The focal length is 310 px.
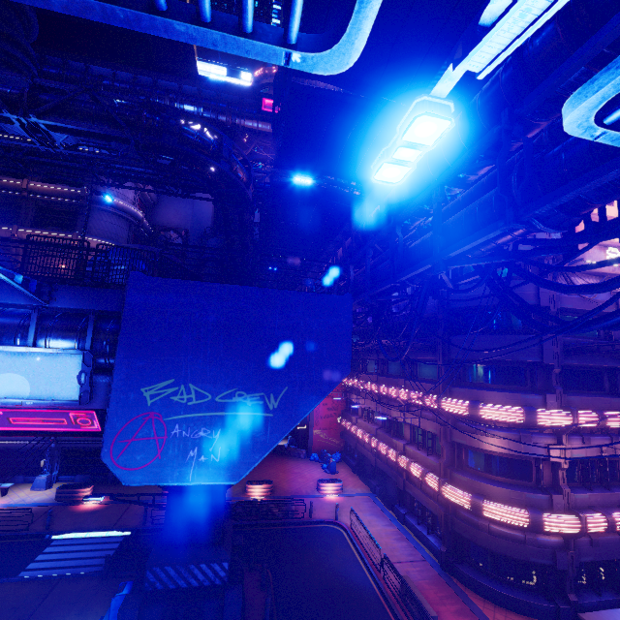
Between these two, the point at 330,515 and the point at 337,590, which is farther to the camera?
the point at 330,515

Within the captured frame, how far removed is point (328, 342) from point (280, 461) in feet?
93.2

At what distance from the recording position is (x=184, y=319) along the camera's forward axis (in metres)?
9.75

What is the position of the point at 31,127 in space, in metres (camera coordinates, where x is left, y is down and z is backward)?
(14.14, -9.27, -15.73)

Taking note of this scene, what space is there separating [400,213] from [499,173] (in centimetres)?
436

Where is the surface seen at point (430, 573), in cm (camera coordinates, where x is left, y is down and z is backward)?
(-660, 1445, -1697)

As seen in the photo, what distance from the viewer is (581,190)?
191 inches

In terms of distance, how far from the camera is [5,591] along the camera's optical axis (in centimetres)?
1413

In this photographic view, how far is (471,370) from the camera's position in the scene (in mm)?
18141

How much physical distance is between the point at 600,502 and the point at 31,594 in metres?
27.4

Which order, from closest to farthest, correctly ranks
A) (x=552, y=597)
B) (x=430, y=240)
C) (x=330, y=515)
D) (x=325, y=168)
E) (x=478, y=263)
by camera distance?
(x=478, y=263) < (x=430, y=240) < (x=325, y=168) < (x=552, y=597) < (x=330, y=515)

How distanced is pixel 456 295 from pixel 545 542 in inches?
504

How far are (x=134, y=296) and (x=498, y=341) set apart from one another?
17.3 metres

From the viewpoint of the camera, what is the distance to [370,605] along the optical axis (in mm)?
14742

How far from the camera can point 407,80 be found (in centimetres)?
868

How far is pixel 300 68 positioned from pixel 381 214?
1199 centimetres

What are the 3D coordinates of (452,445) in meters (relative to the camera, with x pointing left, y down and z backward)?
(-8.48, 8.02, -18.39)

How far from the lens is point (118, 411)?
29.6 ft

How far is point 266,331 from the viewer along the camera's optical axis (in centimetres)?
1022

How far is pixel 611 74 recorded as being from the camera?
1.32m

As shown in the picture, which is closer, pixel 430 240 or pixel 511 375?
pixel 430 240

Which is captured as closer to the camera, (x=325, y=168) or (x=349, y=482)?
(x=325, y=168)

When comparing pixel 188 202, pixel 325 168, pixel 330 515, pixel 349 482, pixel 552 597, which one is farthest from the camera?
pixel 188 202
